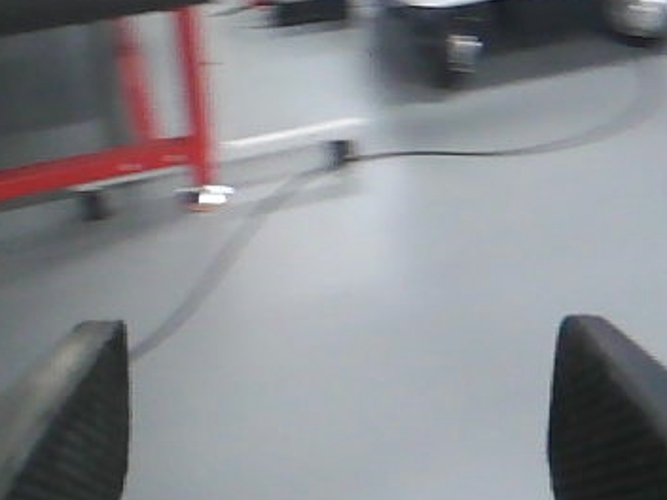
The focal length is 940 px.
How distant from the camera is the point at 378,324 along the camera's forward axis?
1571 mm

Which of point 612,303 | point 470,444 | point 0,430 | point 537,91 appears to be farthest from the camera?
point 537,91

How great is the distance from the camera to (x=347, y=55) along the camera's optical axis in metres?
2.29

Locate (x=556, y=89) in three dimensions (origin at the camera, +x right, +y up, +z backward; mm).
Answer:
(513, 368, -2130)

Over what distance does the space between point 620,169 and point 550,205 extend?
0.20 meters

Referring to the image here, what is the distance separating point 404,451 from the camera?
1375 millimetres

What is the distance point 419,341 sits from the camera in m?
1.54

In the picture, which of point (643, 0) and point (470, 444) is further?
point (643, 0)

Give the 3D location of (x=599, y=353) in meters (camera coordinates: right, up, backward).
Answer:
(0.030, -0.011, -0.107)

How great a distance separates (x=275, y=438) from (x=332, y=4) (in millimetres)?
1399

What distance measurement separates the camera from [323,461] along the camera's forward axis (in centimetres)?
137.1

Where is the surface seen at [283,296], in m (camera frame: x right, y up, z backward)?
(-0.086, -0.079, -1.633)

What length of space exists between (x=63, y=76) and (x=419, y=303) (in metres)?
1.10

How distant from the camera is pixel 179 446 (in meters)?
1.40

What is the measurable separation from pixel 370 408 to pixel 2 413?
1363 millimetres

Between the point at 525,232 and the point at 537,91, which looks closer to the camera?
the point at 525,232

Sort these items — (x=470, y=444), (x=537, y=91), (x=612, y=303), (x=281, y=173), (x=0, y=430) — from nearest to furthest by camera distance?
1. (x=0, y=430)
2. (x=470, y=444)
3. (x=612, y=303)
4. (x=281, y=173)
5. (x=537, y=91)

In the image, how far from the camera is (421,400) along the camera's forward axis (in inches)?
56.88

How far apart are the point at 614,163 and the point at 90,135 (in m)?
1.11

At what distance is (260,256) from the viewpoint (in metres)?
1.72

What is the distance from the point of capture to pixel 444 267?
1.68 meters

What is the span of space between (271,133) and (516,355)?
2.658 feet

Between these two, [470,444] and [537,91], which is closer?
[470,444]
